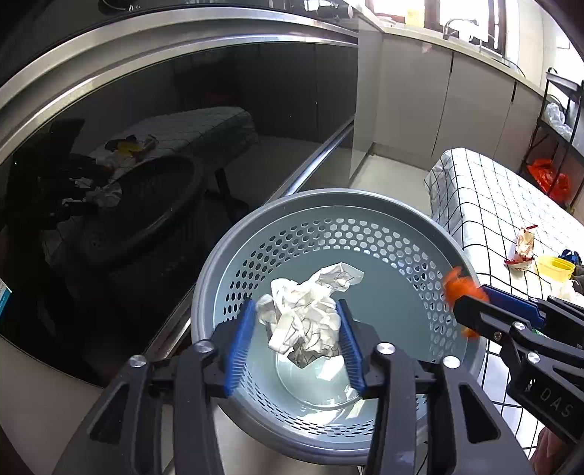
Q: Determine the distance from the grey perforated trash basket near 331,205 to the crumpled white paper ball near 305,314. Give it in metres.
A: About 0.181 metres.
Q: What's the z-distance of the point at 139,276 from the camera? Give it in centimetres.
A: About 19.6 centimetres.
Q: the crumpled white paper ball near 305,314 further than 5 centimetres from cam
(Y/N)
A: Y.
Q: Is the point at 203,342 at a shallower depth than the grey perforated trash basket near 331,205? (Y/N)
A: Y.
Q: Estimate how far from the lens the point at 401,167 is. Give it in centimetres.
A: About 114.2 centimetres.
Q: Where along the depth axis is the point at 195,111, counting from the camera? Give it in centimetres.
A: About 18.8 centimetres.
